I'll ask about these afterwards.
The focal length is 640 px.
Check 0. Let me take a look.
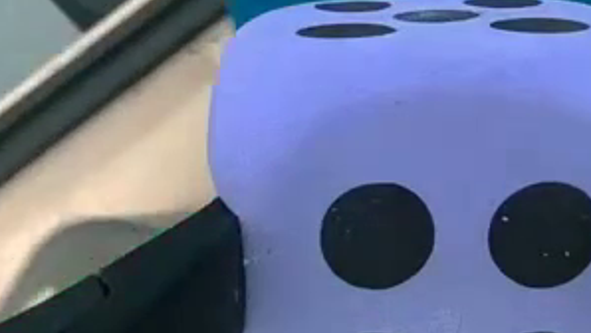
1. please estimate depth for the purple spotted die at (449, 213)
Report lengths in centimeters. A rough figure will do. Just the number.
9
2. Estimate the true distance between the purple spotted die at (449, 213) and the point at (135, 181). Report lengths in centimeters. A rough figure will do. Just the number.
22
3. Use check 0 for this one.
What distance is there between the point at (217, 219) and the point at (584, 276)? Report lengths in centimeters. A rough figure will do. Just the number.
5
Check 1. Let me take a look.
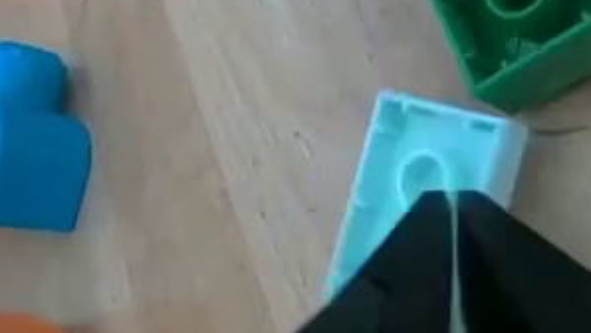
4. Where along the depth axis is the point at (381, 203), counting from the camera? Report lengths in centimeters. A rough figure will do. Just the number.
13
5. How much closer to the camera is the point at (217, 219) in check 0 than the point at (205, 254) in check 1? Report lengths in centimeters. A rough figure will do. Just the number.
9
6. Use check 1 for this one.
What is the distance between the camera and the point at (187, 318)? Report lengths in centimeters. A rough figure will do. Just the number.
19
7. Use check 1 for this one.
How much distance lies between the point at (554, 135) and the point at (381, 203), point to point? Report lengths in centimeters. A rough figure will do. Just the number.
4
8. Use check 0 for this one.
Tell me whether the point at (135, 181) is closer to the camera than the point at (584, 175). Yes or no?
No.
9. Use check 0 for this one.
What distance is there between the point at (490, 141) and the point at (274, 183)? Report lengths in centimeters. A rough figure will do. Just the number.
3
